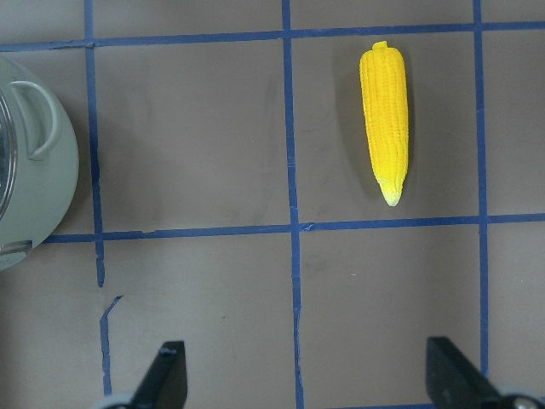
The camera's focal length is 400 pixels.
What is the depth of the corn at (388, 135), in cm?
45.9
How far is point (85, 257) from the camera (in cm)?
49.2
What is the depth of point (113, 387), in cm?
50.1
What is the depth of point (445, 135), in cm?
48.8
